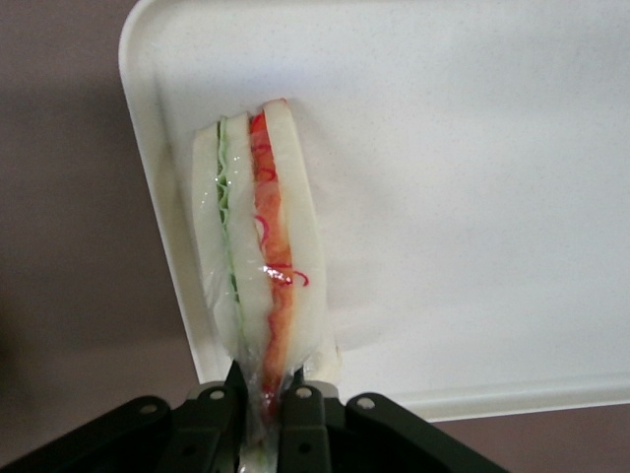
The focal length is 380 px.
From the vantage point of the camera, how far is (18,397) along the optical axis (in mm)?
255

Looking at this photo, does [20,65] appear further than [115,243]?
No

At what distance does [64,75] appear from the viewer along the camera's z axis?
172 mm

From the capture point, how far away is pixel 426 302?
0.775ft

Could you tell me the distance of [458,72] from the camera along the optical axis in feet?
0.587

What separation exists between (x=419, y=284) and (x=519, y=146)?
0.304 ft

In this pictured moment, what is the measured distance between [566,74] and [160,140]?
0.197 m

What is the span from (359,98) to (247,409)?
142 millimetres

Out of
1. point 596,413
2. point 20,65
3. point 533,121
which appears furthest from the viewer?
point 596,413

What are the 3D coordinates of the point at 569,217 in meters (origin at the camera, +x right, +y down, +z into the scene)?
(0.144, -0.014, 0.217)

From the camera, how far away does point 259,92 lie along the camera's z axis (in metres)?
0.177

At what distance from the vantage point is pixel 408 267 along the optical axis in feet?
0.736

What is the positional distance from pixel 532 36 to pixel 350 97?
0.285 feet

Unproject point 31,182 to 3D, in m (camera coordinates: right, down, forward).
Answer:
(-0.145, -0.030, 0.192)

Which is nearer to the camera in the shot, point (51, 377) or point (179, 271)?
point (179, 271)

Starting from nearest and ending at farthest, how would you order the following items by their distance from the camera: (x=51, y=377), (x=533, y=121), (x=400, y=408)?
(x=400, y=408) < (x=533, y=121) < (x=51, y=377)

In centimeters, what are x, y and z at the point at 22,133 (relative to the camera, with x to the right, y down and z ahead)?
(-14.1, -5.2, 18.2)

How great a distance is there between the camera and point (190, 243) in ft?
0.686

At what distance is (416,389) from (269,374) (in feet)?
0.578

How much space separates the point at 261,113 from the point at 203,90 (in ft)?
0.100

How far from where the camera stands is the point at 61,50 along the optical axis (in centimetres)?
16.7

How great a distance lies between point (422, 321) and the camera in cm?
24.3

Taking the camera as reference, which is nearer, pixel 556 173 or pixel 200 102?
pixel 200 102
